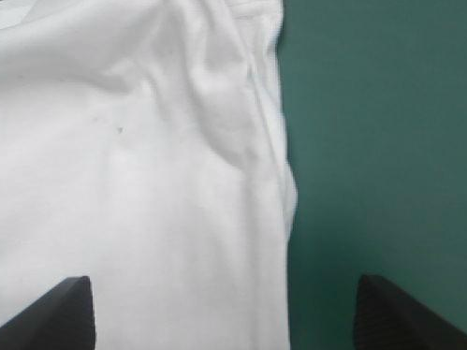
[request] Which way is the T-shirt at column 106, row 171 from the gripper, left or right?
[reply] left
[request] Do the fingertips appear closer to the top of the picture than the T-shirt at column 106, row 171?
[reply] no
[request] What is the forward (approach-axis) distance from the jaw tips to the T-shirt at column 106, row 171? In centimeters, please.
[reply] approximately 13.2 cm
